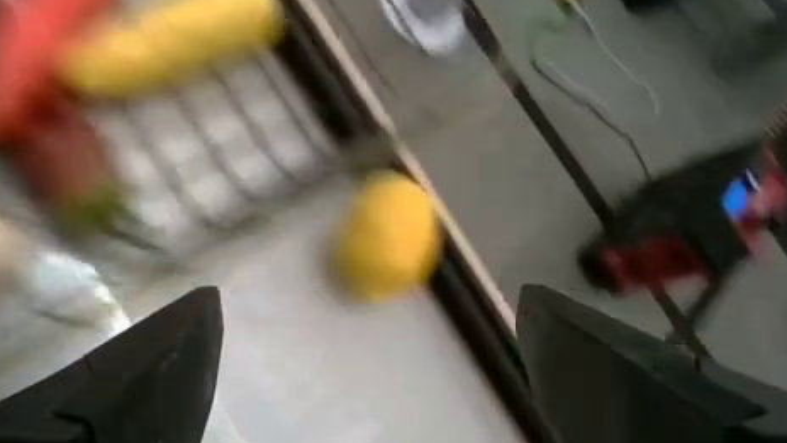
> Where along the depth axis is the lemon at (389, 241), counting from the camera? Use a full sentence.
The lemon at (389, 241) is at a depth of 291 millimeters.
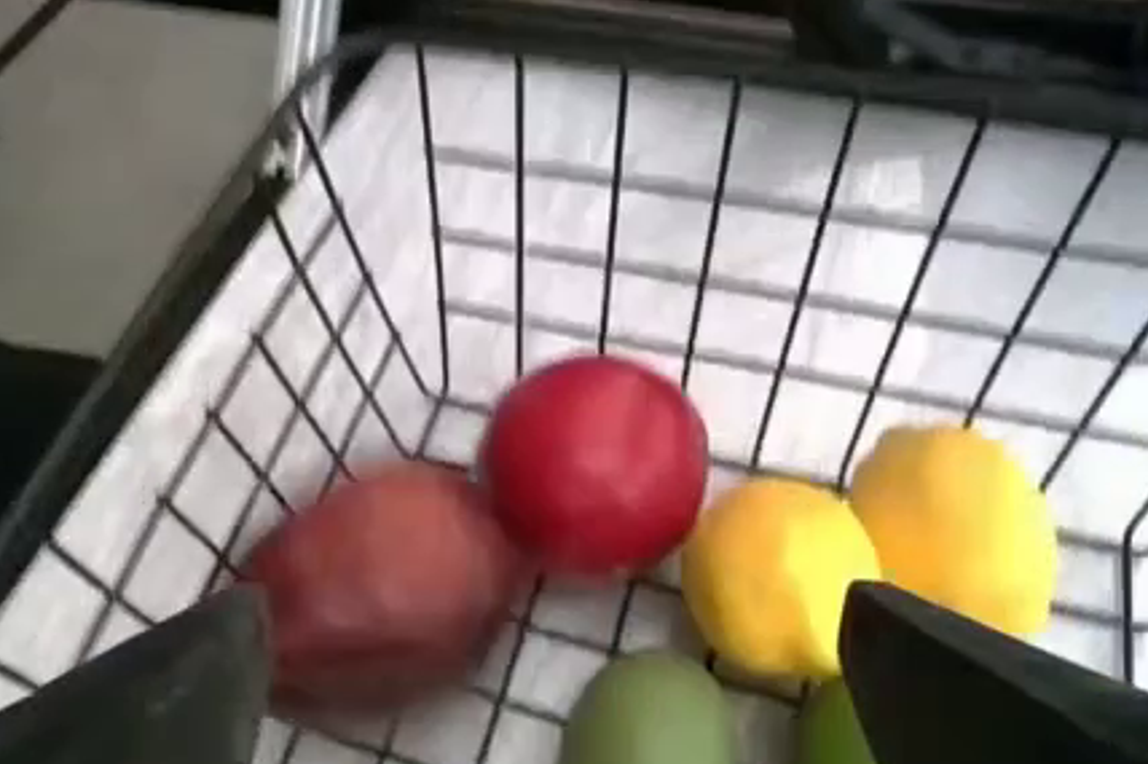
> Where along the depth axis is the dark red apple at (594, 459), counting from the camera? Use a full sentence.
The dark red apple at (594, 459) is at a depth of 233 millimeters.
